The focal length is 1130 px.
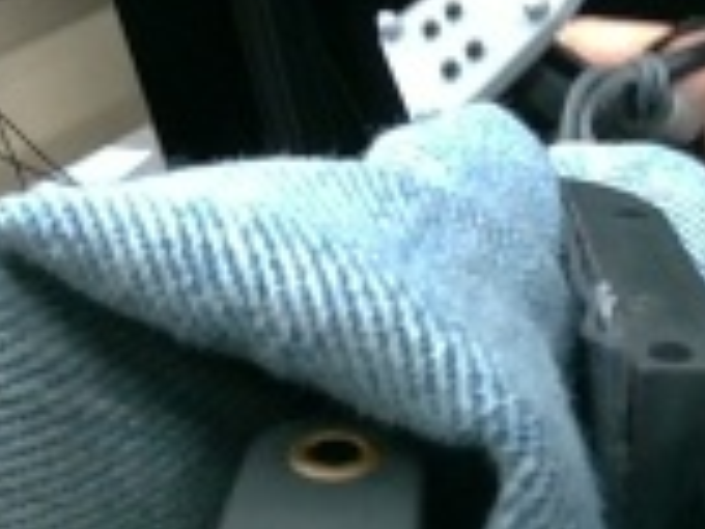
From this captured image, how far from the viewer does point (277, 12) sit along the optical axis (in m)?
1.548

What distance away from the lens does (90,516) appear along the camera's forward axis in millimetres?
82

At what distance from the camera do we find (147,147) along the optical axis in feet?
6.735

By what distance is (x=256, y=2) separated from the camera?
5.097ft

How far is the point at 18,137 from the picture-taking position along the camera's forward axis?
187.2 centimetres

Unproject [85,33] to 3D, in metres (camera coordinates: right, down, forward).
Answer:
(-0.450, -0.394, 1.921)

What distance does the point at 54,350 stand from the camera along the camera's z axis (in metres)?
0.080

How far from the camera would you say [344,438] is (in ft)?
0.256

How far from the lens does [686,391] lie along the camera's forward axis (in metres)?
0.081

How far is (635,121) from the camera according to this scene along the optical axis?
276 mm
